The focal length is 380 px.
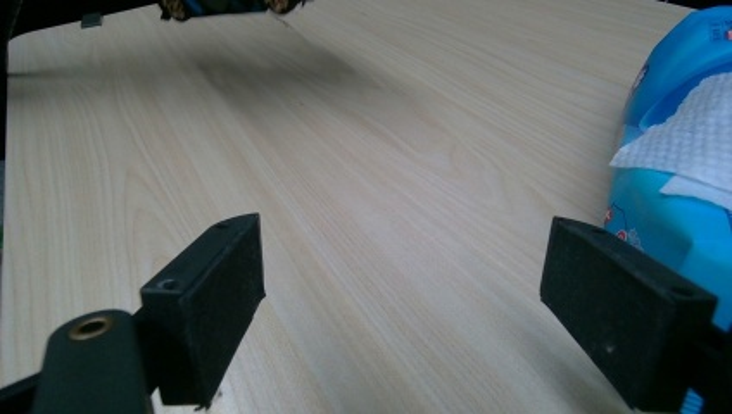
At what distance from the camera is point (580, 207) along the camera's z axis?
19.9 centimetres

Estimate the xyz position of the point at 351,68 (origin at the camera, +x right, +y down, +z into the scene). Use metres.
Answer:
(-0.013, -0.122, 0.329)

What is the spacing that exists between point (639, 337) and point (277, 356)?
126 millimetres

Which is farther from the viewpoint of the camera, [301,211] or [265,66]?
[265,66]

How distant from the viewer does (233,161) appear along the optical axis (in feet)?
0.802

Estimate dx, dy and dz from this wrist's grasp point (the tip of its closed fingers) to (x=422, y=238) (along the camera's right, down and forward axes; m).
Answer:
(0.020, 0.010, 0.078)

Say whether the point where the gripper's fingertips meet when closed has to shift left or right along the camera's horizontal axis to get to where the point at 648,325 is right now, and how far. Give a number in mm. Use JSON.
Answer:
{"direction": "right", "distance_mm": 42}

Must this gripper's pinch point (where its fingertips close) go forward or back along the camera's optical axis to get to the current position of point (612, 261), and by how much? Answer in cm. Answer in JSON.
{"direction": "back", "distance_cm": 3.7}

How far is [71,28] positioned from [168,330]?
54.7cm

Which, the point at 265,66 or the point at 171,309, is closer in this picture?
the point at 171,309

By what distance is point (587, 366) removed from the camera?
5.60 inches

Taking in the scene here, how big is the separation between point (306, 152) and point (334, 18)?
24.7cm

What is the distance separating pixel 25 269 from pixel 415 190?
0.683ft

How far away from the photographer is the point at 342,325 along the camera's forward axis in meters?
0.160

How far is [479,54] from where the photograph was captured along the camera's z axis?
0.335 metres

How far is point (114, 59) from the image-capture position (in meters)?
0.374

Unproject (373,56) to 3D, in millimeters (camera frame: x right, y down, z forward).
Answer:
(8, -139, 345)

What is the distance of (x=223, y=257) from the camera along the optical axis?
77mm

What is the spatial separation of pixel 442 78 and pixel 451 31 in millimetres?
99

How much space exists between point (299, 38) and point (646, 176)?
33.9cm

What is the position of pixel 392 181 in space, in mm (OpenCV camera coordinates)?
(16, -15, 222)

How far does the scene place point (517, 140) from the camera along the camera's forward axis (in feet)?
0.798

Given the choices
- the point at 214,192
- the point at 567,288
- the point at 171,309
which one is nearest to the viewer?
the point at 171,309

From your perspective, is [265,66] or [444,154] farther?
[265,66]

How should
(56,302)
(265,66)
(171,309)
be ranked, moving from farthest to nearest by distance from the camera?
1. (265,66)
2. (56,302)
3. (171,309)

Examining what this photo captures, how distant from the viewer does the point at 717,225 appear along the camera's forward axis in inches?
4.35

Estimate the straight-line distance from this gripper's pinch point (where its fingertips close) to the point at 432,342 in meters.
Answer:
0.066
